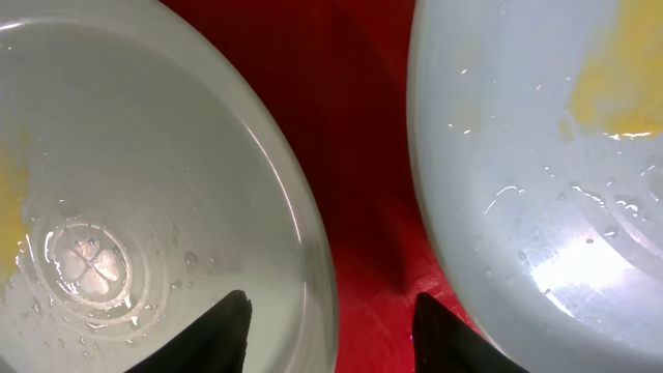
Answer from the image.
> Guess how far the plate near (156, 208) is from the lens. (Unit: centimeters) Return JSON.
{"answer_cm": 11.2}
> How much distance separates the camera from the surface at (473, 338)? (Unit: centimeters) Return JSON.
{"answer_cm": 6.6}
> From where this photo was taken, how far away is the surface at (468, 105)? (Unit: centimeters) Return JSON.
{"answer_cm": 8.4}
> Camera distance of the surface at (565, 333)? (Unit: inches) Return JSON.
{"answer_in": 3.7}
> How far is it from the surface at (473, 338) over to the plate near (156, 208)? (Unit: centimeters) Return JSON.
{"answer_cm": 10.0}
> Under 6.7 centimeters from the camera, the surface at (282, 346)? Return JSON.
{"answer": false}
